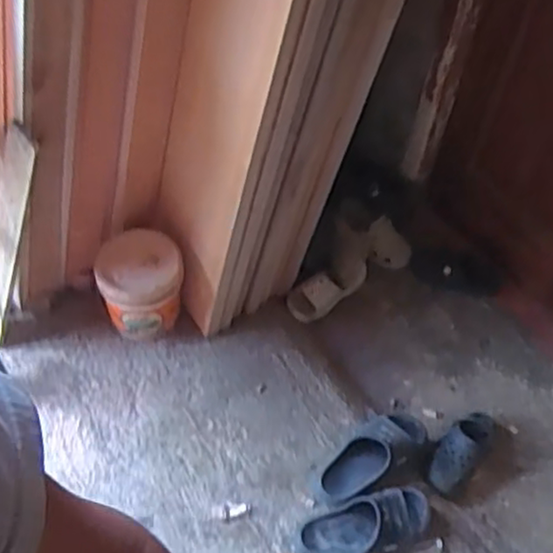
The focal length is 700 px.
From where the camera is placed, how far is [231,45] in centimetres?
155.6

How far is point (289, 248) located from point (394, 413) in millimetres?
469

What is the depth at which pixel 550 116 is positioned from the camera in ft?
5.58

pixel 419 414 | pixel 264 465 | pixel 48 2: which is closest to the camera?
pixel 48 2

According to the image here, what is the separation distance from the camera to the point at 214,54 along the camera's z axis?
158.4cm

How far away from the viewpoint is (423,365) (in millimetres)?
1739

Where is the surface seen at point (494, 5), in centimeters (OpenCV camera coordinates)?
(50.2, -62.2, 162.0)

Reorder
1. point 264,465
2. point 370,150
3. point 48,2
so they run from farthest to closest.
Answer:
point 370,150
point 264,465
point 48,2

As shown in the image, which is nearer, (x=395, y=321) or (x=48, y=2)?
(x=48, y=2)

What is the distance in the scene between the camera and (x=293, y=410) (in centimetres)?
157.0

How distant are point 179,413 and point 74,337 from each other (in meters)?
0.32

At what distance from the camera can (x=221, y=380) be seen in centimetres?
161.1

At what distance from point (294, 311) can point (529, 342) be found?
583 millimetres

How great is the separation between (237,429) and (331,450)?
212 mm

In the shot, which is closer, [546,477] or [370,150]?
[546,477]

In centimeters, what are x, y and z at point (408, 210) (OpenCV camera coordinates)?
(35.5, -17.6, 188.9)

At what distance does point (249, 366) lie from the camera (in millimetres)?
1634

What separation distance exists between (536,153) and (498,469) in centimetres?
78.0

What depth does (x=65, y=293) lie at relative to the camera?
172.3 centimetres

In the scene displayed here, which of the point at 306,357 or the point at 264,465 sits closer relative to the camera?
the point at 264,465

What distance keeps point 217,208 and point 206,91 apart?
10.77 inches

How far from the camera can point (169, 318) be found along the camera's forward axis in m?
1.61

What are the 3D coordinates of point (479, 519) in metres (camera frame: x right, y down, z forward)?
(0.430, 0.515, 1.489)
